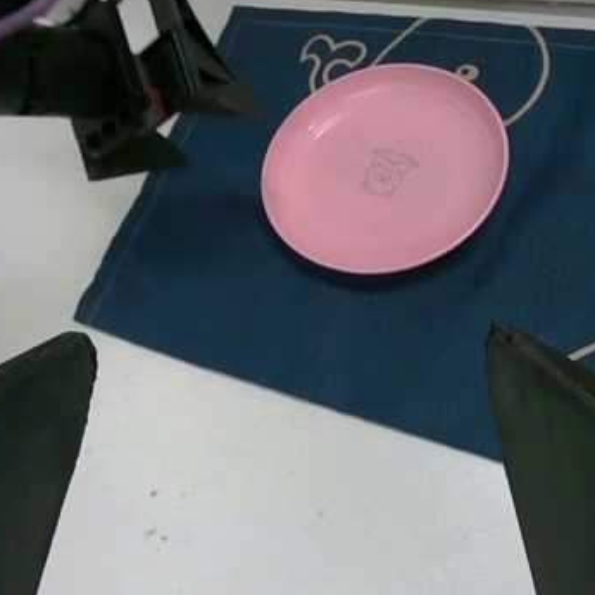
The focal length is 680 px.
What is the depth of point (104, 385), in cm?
55.5
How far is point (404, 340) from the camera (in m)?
0.496
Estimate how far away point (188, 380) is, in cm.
53.5
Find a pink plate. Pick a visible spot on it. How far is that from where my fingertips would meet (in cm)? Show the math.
Where the fingertips would meet: pixel (288, 343), depth ~ 14.9 cm
Pink plate: pixel (387, 164), depth ~ 56.6 cm
Ahead = object depth - fingertip depth = 56.6 - 14.9 = 41.7 cm
Right of the fingertips ~ 6.7 cm
Down from the fingertips ~ -9.4 cm
Straight-line distance = sqrt(ahead**2 + right**2 + down**2) = sqrt(41.7**2 + 6.7**2 + (-9.4)**2) = 43.3 cm
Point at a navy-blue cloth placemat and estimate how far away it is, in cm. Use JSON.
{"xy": [578, 257], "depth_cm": 48.5}
